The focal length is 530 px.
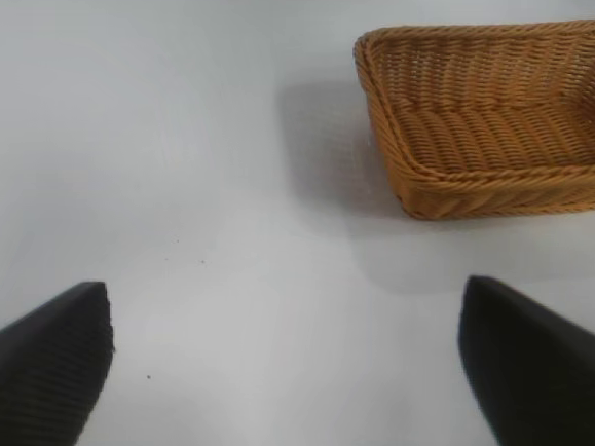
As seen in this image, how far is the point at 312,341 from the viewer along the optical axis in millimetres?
393

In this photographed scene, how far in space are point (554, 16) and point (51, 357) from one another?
2.467 feet

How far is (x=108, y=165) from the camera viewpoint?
47.7 cm

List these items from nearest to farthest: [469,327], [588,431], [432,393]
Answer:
[588,431] < [469,327] < [432,393]

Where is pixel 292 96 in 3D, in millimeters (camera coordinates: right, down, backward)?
(-5, -133, -551)

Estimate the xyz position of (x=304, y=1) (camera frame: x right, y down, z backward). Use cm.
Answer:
(0.9, -27.7, -65.8)

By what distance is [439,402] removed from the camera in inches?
14.78

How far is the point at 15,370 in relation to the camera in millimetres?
81

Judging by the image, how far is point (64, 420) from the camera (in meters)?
0.09

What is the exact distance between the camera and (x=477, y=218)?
0.47 metres

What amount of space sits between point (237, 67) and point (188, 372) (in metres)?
0.34

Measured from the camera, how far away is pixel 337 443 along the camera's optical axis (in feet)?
1.16

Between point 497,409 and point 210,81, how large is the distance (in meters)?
0.51

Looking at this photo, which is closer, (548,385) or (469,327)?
(548,385)

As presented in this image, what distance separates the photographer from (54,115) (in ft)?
1.67

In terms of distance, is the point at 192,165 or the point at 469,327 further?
the point at 192,165

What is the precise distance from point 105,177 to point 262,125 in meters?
0.16

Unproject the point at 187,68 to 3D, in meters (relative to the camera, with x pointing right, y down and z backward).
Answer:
(-0.118, -0.166, -0.566)

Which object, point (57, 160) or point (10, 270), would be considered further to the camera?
point (57, 160)

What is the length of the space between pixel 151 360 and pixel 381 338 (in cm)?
16.7

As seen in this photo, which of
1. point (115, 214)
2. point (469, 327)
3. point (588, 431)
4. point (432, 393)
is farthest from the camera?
point (115, 214)

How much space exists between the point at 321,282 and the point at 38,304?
212 millimetres

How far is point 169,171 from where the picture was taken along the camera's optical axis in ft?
1.57
